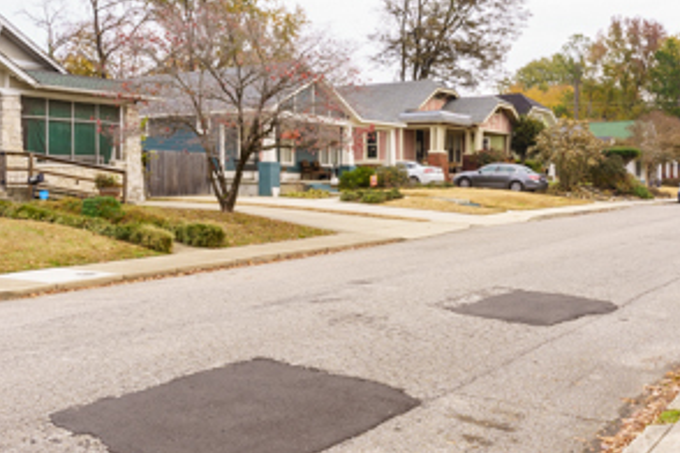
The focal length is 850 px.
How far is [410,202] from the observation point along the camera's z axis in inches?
1297

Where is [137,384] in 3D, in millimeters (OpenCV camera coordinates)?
(-1556, 1224, 6735)

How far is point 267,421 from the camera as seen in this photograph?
585 centimetres

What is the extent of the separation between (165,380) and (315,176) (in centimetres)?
3549

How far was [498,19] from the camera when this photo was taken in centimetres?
5830

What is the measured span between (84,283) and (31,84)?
47.4 ft

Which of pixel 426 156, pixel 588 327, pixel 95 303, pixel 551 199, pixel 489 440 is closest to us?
pixel 489 440

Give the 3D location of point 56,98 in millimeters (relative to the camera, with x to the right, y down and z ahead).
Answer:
(-8872, -4059, 27297)

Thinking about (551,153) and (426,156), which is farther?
(426,156)

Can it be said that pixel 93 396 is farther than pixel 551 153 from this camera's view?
No

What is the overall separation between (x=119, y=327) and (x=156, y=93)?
654 inches

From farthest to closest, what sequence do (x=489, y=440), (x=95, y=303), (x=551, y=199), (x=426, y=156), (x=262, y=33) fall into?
1. (x=426, y=156)
2. (x=551, y=199)
3. (x=262, y=33)
4. (x=95, y=303)
5. (x=489, y=440)

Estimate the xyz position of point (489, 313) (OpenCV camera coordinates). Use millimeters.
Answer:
(1757, 1010, 9903)

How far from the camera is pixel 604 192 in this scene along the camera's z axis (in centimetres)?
4321

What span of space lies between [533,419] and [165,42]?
55.8 ft

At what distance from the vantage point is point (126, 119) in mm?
27222

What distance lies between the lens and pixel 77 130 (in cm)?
2792

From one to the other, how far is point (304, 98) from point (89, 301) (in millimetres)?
22912

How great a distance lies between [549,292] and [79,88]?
64.8ft

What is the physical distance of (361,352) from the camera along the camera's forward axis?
784 cm

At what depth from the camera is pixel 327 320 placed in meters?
9.37

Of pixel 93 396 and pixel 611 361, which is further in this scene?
pixel 611 361

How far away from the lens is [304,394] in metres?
6.49
